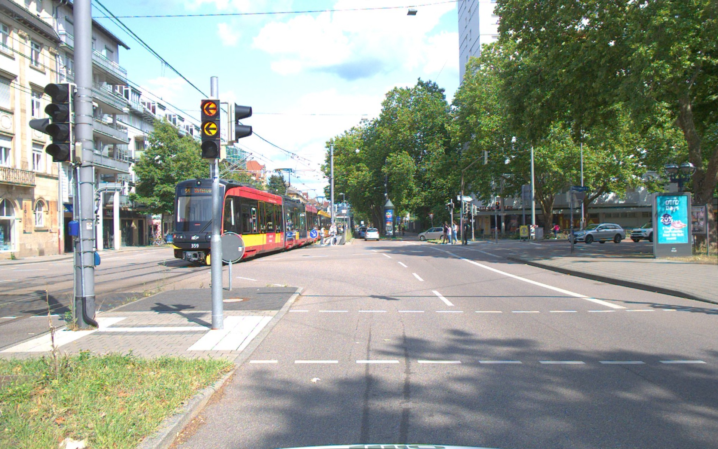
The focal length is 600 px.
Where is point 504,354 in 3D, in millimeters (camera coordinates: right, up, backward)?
(1667, -1518, -7226)

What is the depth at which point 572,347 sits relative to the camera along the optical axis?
7.56 m

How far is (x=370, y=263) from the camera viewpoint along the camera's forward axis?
25044 millimetres

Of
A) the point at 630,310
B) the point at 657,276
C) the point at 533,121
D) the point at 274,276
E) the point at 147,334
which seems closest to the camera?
the point at 147,334

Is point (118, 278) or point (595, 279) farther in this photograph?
point (118, 278)

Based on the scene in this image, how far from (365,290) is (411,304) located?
2867mm

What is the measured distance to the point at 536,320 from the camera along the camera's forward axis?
9601 millimetres

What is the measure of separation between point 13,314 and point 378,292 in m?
7.31

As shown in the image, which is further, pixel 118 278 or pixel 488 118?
pixel 488 118

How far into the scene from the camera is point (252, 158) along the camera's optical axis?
50206 mm

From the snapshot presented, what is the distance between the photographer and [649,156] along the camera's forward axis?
70.0 m

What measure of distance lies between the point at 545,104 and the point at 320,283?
71.3 feet

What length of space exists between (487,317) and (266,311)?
3780 millimetres

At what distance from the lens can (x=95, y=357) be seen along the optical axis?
6.70m

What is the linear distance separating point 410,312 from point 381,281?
6561mm

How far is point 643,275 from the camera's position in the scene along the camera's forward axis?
54.1 ft

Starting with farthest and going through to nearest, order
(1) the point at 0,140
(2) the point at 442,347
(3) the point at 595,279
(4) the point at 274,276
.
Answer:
(1) the point at 0,140 > (4) the point at 274,276 > (3) the point at 595,279 > (2) the point at 442,347

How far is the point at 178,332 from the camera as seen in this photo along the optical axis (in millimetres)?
8523

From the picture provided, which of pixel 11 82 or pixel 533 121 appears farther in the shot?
pixel 11 82

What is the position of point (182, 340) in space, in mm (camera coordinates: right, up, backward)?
(-2414, -1507, -8002)

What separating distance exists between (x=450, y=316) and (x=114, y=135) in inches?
2069

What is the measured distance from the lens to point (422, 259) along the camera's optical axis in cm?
2785

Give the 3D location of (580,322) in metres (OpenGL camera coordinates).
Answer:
(3.37, -1.52, -9.46)
